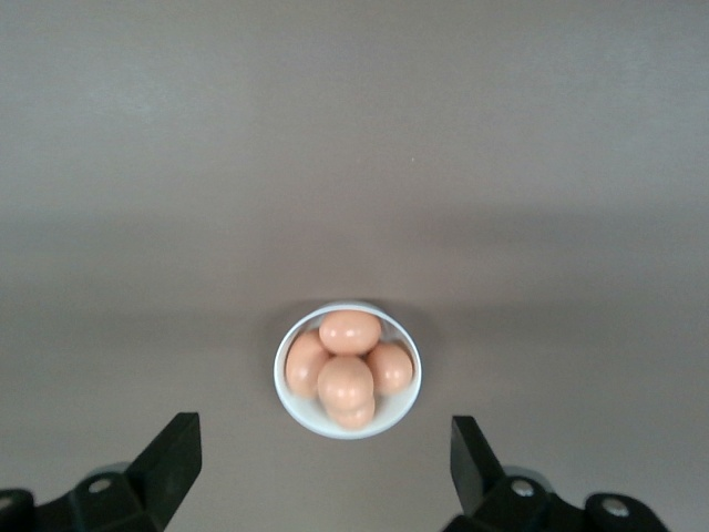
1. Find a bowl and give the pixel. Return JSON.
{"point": [306, 411]}
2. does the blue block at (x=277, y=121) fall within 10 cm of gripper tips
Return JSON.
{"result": null}
